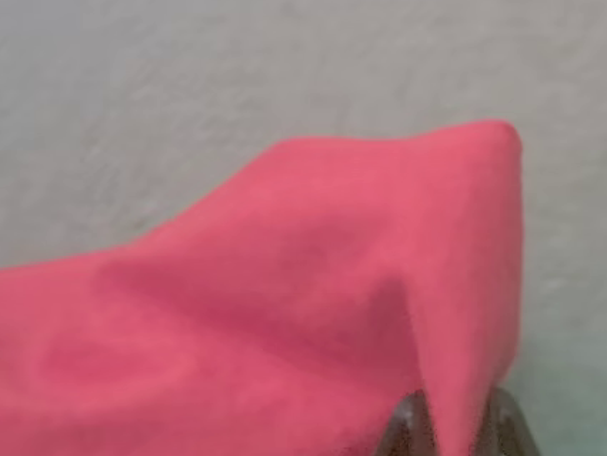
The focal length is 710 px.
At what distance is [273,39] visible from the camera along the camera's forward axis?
22.3 cm

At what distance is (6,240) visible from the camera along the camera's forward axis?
19.6 centimetres

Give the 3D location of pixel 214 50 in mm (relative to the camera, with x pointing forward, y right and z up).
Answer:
(226, -24, 50)

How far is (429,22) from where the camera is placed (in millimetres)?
209

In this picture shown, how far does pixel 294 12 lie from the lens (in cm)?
23.0

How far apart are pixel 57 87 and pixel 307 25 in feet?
0.25

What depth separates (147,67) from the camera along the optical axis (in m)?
0.23

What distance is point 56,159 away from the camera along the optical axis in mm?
212

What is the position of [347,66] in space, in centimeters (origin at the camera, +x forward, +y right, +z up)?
(20.4, 1.3, 4.3)

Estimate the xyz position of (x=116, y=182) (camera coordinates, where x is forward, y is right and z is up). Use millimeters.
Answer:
(199, -47, 11)

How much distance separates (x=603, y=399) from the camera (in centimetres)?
12.2

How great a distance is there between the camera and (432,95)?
0.615 feet

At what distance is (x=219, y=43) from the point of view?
0.23 meters
